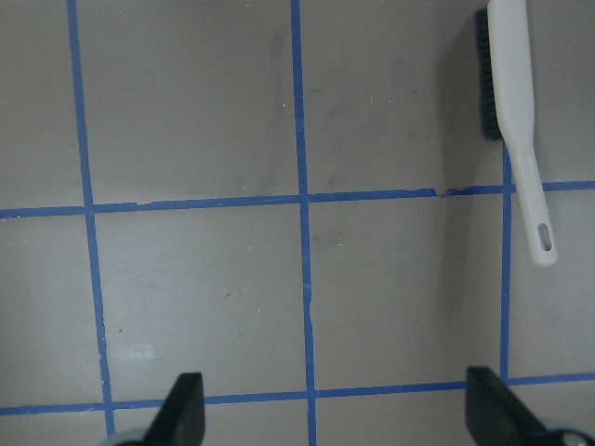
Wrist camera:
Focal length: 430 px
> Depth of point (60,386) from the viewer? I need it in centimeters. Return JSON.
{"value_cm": 51.2}
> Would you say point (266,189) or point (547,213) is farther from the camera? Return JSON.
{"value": "point (266,189)"}
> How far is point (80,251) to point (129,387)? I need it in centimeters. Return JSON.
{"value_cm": 17.3}
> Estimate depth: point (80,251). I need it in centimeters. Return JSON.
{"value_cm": 49.4}
